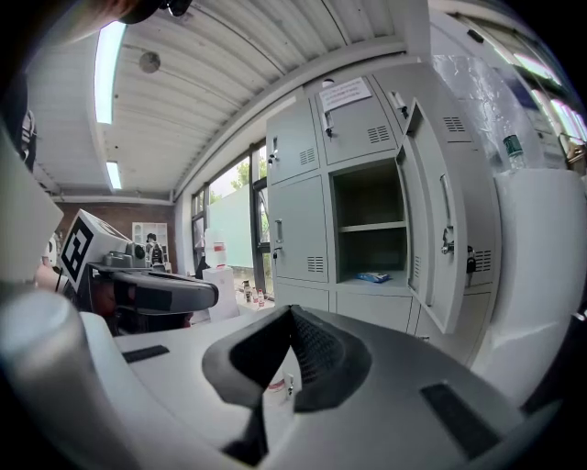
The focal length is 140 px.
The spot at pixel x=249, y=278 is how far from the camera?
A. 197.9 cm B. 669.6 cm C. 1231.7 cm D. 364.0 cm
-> A
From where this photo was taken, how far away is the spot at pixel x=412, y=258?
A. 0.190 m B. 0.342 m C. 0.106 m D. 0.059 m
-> B
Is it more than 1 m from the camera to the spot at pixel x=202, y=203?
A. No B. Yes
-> B
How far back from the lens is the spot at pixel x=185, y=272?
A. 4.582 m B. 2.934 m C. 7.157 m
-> B
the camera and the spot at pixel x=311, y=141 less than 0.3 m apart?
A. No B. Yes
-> A
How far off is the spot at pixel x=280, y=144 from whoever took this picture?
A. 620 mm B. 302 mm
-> A
